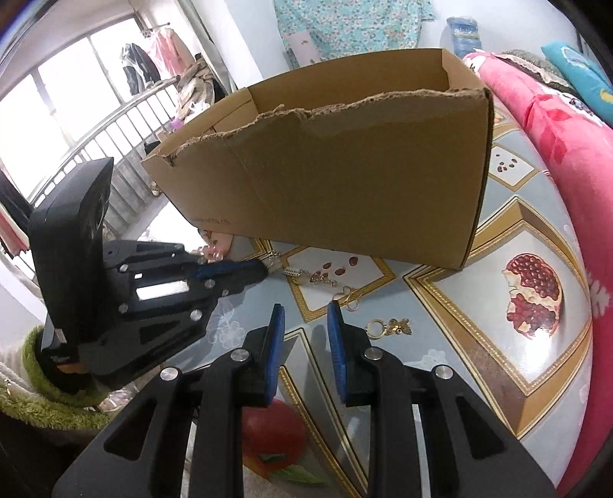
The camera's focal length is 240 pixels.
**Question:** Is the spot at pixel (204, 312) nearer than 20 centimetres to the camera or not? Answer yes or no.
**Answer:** Yes.

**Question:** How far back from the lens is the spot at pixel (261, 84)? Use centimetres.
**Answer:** ~29.4 centimetres.

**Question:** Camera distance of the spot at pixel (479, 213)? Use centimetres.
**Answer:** ~9.3 centimetres.

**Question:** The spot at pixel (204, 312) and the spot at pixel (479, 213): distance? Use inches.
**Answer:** ~6.5 inches.

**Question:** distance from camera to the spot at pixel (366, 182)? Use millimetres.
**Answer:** ~112 millimetres.

